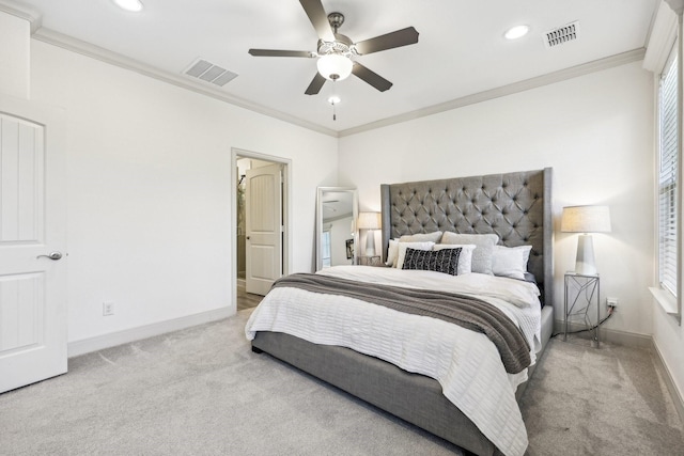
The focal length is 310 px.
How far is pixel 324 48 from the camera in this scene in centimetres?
227

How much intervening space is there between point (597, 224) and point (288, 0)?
3060 millimetres

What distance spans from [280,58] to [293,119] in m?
1.56

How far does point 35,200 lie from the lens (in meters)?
2.25

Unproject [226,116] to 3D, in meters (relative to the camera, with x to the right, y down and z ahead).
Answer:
(-1.39, -1.33, 3.77)

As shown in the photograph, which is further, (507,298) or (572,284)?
(572,284)

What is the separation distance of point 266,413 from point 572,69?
4.00 m

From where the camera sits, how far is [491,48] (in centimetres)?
277

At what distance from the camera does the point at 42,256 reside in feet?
7.41

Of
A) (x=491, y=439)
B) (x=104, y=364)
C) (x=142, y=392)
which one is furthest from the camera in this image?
(x=104, y=364)

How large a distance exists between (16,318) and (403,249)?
3.21 metres

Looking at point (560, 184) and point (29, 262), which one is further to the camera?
point (560, 184)

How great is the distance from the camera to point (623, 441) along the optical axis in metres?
1.60

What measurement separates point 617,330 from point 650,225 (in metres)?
0.99

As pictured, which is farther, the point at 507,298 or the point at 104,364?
the point at 104,364

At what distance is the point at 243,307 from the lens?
4.32 meters

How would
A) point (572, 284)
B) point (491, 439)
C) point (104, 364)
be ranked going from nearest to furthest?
point (491, 439)
point (104, 364)
point (572, 284)

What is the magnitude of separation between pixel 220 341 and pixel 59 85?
102 inches

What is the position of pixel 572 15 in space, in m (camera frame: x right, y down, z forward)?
(1.72, -1.59, 2.34)

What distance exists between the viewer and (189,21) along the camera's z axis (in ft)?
7.97

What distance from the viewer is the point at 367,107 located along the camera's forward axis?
4.14 metres

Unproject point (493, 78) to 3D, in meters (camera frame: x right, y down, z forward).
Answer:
(1.60, -1.58, 3.33)

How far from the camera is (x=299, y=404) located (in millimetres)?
1957
